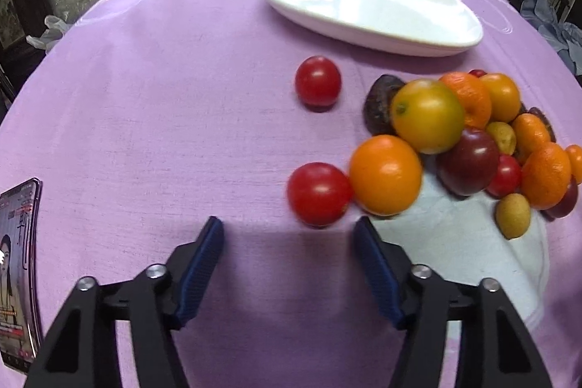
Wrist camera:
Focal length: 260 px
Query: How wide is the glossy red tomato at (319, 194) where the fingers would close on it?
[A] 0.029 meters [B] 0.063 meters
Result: [A] 0.029 meters
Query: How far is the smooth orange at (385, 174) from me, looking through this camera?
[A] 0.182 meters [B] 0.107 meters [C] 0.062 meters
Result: [B] 0.107 meters
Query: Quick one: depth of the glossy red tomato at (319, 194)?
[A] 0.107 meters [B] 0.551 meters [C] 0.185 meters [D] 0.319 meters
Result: [A] 0.107 meters
